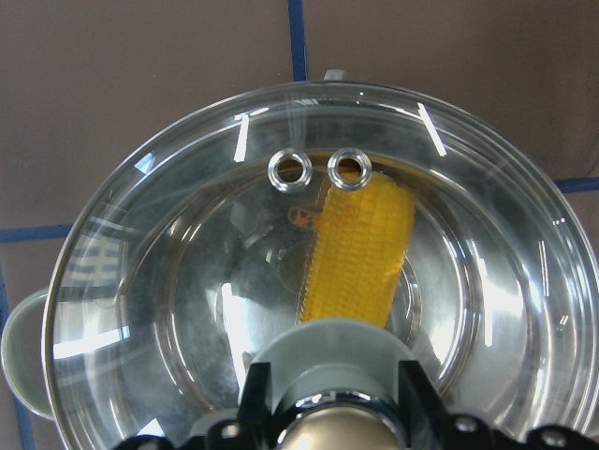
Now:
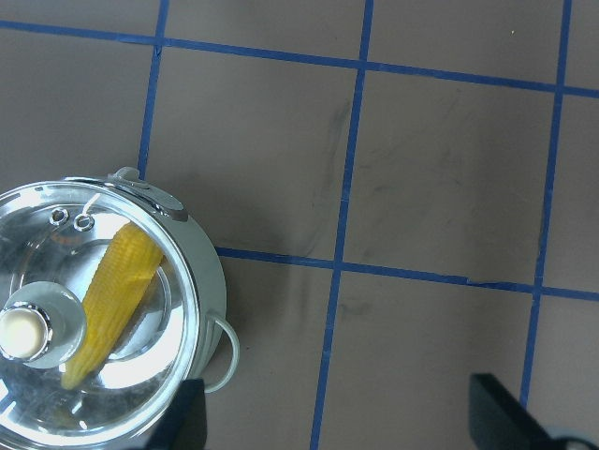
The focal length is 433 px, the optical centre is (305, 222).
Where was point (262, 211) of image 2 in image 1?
[510, 116]
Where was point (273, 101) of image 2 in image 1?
out of view
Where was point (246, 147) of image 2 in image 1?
[468, 13]
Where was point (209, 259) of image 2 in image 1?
hidden
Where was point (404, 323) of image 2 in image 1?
out of view
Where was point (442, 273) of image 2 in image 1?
out of view
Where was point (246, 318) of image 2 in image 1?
hidden
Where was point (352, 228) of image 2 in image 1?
out of view
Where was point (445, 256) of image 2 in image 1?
out of view
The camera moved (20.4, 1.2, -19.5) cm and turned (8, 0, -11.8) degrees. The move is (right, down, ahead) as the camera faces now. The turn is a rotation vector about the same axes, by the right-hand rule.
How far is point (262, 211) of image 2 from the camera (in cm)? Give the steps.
In image 1: (510, 116)
Lens distortion: small
Corrected for the turn = (510, 116) rotated by (-8, 0, 11.8) degrees = (517, 221)
Shift in x = 517 - 262 = 255 px
Pixels from centre = 517 - 305 = 212 px
Depth = (focal length × move right - pixels from centre × move ahead) / shift = (433 × 20.4 - 212 × (-19.5)) / 255 = (8833.2 - (-4134)) / 255 = 12967.2 / 255 = 50.9 cm
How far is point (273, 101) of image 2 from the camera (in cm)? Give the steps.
In image 1: out of view, so can't triangulate
Estimated depth ≈ 50.8 cm
